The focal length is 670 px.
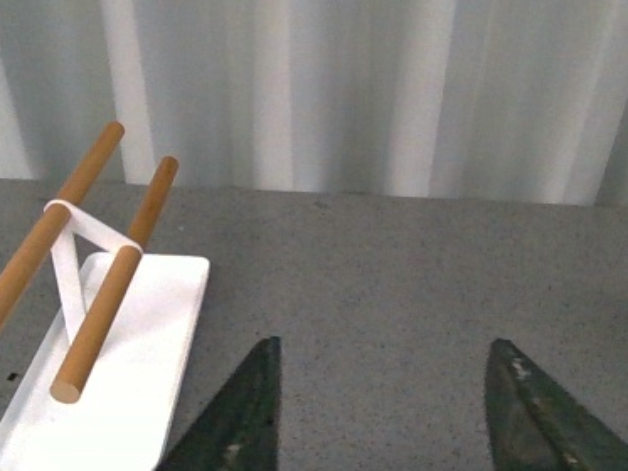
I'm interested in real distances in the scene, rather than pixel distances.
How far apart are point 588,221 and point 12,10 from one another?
59.3 cm

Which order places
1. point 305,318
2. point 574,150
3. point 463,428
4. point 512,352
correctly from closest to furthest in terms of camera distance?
point 512,352, point 463,428, point 305,318, point 574,150

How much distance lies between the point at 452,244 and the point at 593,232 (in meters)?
0.15

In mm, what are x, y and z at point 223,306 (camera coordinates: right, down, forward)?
(-72, 57, 536)

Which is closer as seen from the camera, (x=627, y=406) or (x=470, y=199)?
(x=627, y=406)

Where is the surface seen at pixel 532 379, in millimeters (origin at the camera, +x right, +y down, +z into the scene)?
(28, 19, 87)

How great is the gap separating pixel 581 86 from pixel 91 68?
469mm

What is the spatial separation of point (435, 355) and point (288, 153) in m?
0.26

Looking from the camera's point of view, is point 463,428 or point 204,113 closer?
point 463,428

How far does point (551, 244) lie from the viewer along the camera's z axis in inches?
25.03

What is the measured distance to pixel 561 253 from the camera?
625mm

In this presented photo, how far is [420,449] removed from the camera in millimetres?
426

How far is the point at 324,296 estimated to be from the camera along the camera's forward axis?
1.817ft

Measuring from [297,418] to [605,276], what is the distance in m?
0.32

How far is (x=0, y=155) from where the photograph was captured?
68.6cm

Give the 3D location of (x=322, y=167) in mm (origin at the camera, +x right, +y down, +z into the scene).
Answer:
(9, -70, 690)

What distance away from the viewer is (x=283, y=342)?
1.655ft

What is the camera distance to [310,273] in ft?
1.91

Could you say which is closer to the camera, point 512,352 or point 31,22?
point 512,352

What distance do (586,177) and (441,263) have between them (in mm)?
196

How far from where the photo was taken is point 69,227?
1.366 ft

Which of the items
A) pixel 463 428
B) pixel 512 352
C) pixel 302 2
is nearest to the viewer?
pixel 512 352

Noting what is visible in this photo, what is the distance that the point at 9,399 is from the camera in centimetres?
44.7
